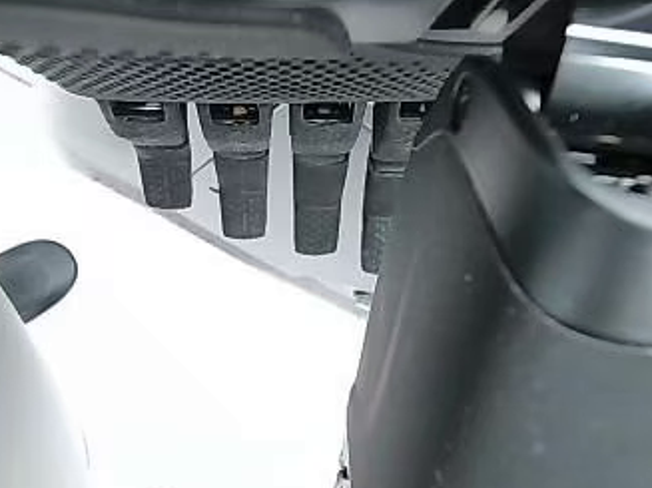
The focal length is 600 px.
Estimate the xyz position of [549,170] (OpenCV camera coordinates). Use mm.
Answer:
(18, -6, 50)

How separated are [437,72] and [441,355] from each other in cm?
3.6

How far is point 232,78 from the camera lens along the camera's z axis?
0.083 m

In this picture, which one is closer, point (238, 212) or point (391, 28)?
point (391, 28)

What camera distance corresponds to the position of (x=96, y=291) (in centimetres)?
56.2

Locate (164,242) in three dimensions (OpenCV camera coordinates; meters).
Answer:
(-0.158, -0.003, 0.590)

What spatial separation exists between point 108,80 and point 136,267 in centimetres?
51.8

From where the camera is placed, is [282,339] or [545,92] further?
[282,339]

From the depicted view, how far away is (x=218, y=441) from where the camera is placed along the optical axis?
1.904 ft

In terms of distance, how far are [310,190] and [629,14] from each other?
96mm

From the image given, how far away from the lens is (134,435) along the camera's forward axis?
1.813ft

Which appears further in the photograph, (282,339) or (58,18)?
(282,339)

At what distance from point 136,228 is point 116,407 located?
0.174 meters

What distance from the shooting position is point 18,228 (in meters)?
0.547

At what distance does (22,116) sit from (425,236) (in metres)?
0.591

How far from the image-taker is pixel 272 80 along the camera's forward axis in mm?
83

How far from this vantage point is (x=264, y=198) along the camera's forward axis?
156 millimetres

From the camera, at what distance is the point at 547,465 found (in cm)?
5.8

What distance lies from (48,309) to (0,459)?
1.664 feet

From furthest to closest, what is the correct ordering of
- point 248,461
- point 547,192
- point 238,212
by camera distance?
point 248,461, point 238,212, point 547,192

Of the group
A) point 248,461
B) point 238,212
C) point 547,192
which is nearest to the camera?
point 547,192

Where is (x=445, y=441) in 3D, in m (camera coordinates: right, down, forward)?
(0.012, 0.020, 0.062)

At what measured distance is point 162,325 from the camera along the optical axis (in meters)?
0.579
